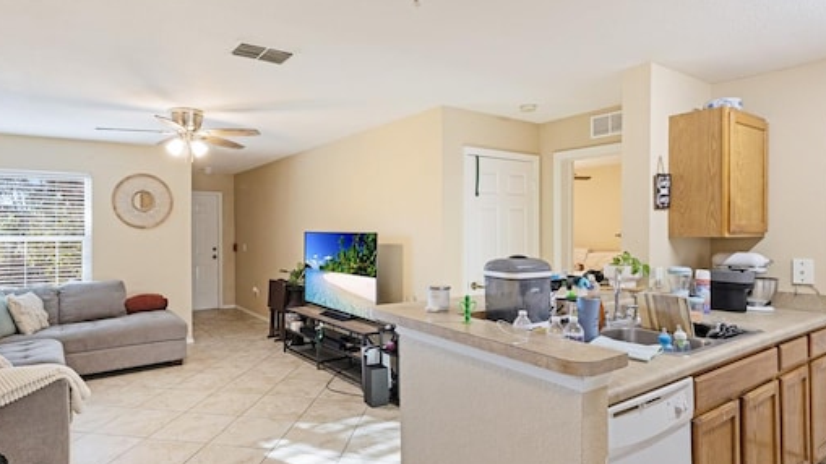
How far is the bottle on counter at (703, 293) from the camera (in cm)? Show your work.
Edge pixels: (704, 268), (704, 313)
Physical size ≈ 24.9 cm
Apparent size = 313 − 268 = 45 px
Focal length ≈ 490 px
Depth = focal length × physical size / apparent size = 490 × 24.9 / 45 = 271.1 cm
